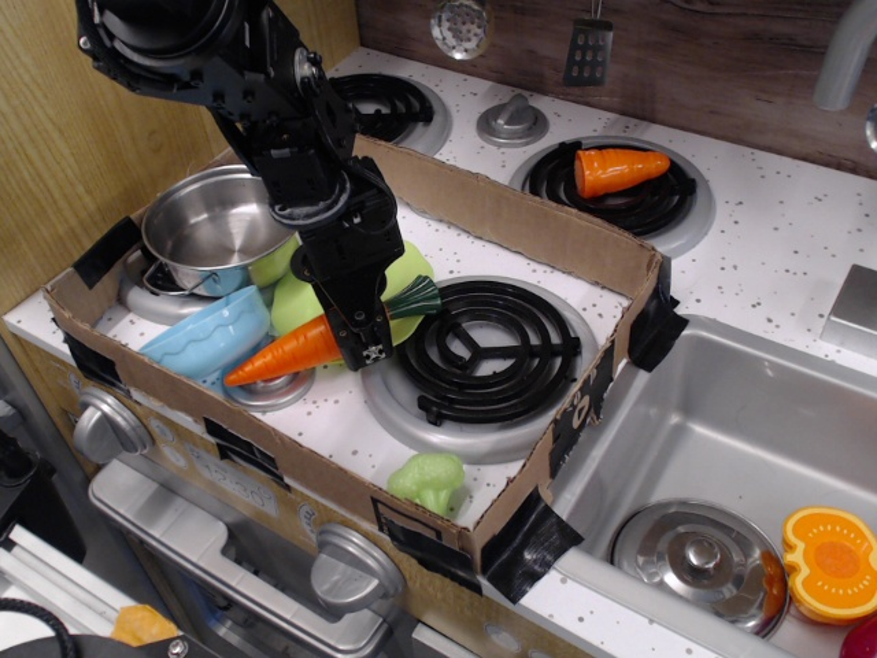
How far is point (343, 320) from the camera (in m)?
0.410
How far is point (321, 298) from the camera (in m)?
0.460
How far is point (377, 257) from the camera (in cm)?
40.7
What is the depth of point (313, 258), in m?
0.392
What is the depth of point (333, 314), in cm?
47.3
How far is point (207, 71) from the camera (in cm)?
28.7
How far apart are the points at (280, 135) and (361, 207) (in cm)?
4.9
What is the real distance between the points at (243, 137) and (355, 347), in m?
0.115
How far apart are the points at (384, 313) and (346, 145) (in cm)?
8.5
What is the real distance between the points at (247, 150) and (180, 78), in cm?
6.5
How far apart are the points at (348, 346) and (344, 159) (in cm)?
9.5
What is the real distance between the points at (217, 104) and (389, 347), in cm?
16.0
